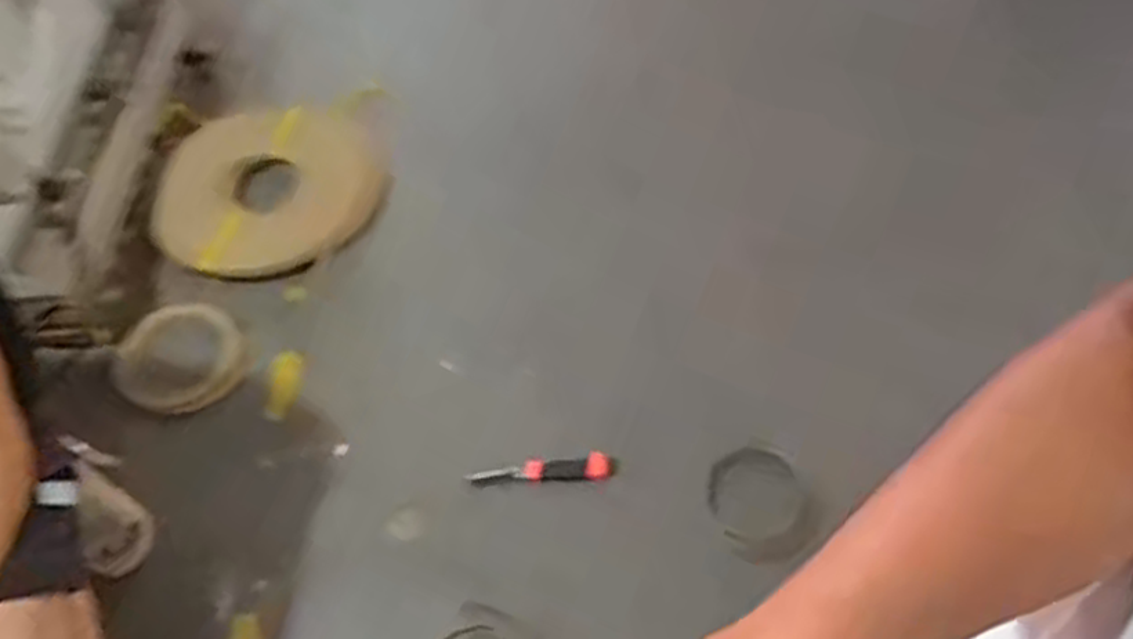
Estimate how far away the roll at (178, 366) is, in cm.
176.0
